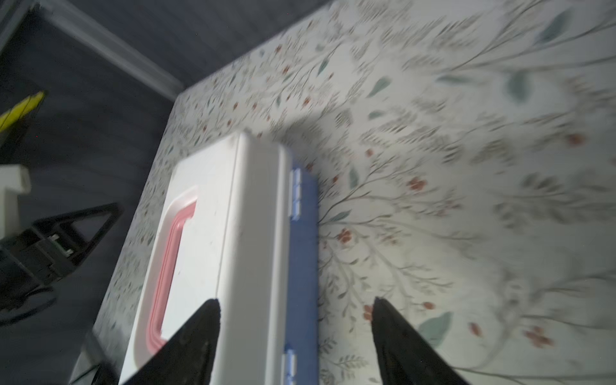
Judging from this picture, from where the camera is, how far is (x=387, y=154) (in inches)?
9.60

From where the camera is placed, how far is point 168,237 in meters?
0.240

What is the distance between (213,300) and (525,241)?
0.708ft

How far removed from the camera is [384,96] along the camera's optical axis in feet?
0.879

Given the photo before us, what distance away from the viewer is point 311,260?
243 millimetres

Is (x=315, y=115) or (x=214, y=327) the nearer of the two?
(x=214, y=327)

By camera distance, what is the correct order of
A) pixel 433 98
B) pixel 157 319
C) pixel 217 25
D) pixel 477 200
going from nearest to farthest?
pixel 477 200 < pixel 157 319 < pixel 433 98 < pixel 217 25

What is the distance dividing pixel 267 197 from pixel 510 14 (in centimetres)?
29.1

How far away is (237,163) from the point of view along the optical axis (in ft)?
0.646

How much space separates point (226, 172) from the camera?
0.201m

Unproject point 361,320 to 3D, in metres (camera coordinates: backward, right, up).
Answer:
(-0.208, 0.062, -0.120)

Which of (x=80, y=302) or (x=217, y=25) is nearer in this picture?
(x=217, y=25)

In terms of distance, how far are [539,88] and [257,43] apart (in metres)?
0.526

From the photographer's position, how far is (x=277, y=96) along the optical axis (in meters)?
0.405

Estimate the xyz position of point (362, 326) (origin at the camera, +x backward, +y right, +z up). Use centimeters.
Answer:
(-20.6, 6.2, -12.4)

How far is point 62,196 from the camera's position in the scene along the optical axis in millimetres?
576

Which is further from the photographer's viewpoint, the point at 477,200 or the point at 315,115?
the point at 315,115

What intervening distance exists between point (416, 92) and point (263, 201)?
0.677 feet

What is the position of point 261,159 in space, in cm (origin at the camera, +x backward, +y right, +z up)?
(-21.0, -3.5, 2.6)

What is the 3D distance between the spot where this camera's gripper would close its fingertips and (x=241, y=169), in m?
0.130

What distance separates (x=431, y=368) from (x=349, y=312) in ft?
0.555

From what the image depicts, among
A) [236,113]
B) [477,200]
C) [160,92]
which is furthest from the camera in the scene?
[160,92]

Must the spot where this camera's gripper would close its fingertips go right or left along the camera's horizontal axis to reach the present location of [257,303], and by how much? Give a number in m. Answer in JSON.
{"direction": "left", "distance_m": 0.031}

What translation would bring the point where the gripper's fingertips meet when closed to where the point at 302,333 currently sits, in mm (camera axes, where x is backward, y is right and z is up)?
(-113, 6, -81)

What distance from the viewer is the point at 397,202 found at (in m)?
0.221

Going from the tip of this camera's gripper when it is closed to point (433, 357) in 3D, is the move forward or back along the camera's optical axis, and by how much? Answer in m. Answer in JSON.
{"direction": "back", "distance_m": 0.029}

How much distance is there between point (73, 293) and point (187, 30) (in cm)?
73.5
